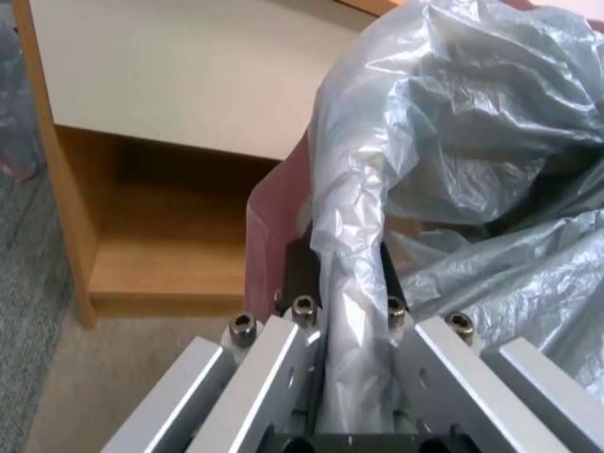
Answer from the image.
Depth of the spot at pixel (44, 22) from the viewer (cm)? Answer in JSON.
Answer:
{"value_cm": 25.5}
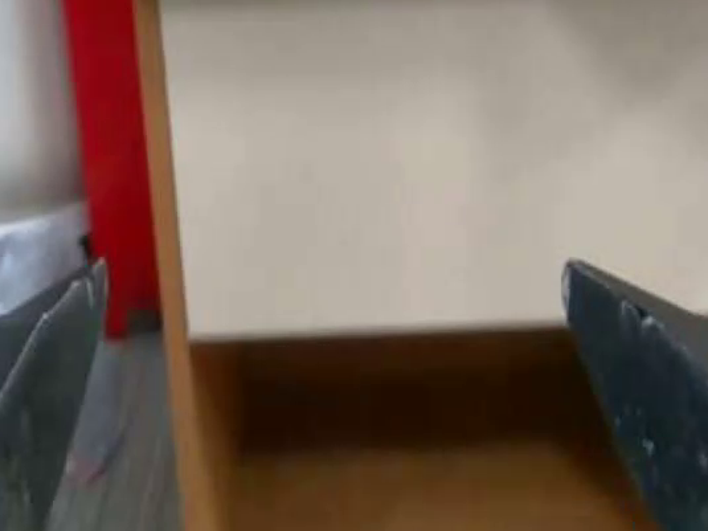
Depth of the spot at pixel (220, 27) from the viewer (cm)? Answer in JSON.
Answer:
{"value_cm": 29.4}
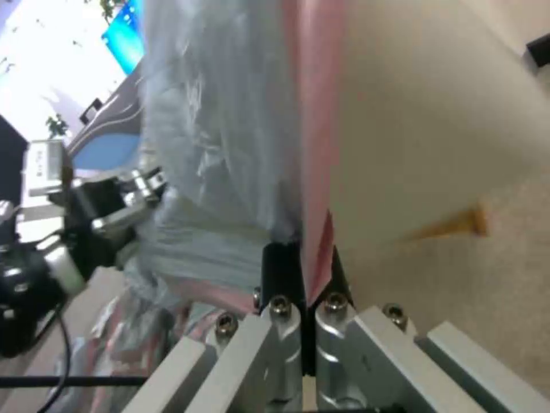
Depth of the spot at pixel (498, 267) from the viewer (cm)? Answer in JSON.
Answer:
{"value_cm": 48.0}
